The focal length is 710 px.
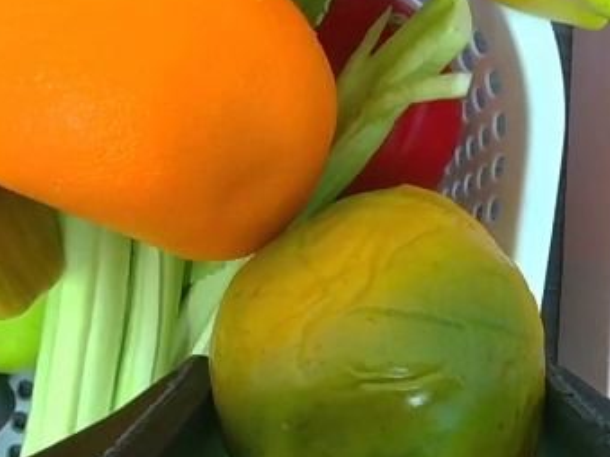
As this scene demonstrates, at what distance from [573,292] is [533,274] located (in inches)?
1.77

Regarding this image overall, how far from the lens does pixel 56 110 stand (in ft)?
0.40

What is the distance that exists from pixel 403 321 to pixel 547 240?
0.264ft

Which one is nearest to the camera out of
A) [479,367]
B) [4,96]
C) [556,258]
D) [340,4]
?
[479,367]

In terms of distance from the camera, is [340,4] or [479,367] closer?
[479,367]

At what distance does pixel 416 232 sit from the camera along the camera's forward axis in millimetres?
115

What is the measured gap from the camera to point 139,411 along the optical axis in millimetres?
114

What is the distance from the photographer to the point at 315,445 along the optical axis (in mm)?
104

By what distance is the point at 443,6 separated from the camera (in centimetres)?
15.5

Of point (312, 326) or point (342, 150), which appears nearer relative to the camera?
point (312, 326)

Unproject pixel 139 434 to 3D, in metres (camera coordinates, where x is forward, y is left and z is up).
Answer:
(0.103, 0.024, -0.030)

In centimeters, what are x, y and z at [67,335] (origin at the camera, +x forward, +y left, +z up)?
(19.0, 6.1, -2.8)

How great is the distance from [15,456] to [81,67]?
0.491ft

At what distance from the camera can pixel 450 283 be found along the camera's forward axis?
10.8 cm

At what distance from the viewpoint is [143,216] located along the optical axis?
13.1 centimetres

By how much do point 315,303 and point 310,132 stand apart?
0.129ft

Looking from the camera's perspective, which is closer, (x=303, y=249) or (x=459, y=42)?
(x=303, y=249)

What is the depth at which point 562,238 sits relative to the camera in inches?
9.31

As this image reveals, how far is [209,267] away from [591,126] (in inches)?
4.53

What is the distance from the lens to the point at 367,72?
0.532 feet

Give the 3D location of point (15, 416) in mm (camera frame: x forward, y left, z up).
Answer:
(224, 88, -58)

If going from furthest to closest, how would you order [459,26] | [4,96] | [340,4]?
[340,4] > [459,26] > [4,96]

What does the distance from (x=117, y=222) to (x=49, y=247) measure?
0.05m
